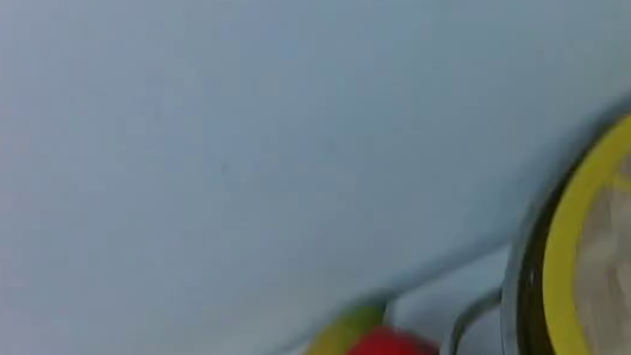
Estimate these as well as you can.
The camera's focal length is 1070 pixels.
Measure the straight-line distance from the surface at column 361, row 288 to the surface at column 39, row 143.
8.6in.
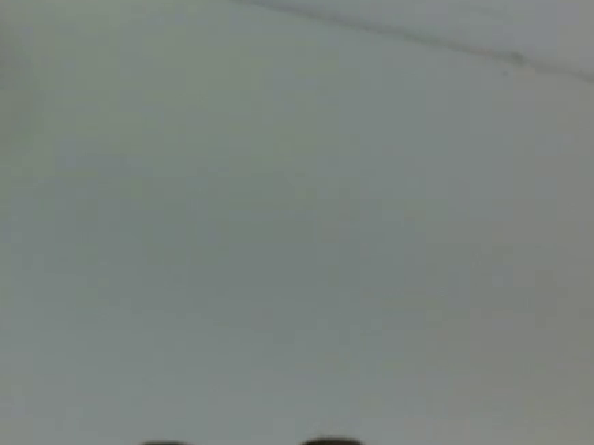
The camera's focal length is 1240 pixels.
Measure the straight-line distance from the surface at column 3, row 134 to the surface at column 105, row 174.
2.1in.
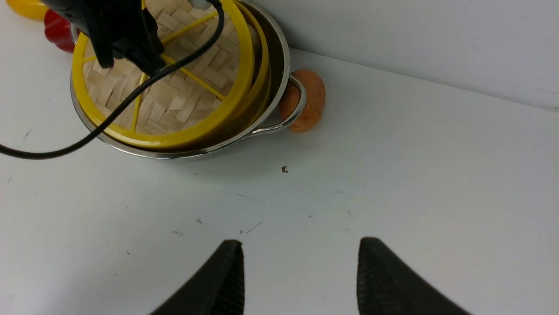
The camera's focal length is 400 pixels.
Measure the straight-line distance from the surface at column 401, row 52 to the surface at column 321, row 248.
11.6in.
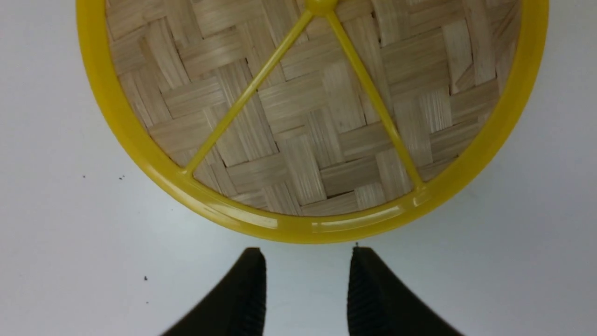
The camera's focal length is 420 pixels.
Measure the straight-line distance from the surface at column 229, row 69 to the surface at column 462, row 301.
6.9in.
